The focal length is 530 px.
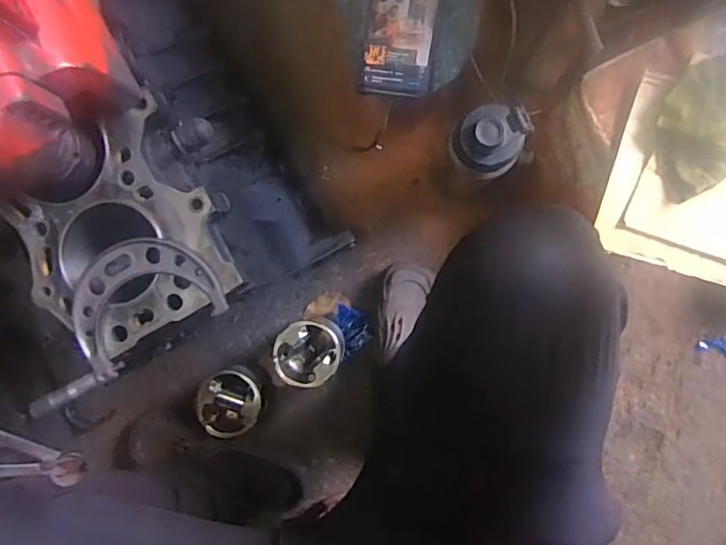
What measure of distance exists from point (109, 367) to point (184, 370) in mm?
329

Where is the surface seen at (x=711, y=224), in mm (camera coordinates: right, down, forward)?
(390, -54, 598)

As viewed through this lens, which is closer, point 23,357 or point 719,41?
point 719,41

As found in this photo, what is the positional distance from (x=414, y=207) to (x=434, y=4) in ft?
0.960

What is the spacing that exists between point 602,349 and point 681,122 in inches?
13.37

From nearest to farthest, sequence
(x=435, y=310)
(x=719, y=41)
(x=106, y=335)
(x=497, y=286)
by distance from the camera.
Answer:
(x=497, y=286) → (x=435, y=310) → (x=106, y=335) → (x=719, y=41)

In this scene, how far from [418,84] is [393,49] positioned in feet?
0.148

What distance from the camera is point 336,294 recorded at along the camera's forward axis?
788 millimetres

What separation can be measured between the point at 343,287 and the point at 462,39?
0.376m

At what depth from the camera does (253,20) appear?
2.503 ft

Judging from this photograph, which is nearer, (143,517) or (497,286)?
(497,286)

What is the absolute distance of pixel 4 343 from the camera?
727 mm

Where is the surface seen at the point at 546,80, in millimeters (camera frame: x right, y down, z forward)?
(252, -264, 725)

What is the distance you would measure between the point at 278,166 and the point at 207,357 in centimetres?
31.2

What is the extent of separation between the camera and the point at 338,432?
793 millimetres

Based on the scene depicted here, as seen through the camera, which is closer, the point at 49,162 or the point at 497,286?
the point at 497,286

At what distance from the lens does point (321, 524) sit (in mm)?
503

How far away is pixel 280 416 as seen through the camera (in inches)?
30.80

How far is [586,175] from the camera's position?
2.192ft

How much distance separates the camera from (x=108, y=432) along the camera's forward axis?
0.805 m

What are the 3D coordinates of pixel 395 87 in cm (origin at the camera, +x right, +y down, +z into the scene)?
(3.5, -20.1, 57.1)

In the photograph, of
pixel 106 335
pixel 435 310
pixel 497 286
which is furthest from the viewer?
pixel 106 335

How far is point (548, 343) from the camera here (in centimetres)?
35.6
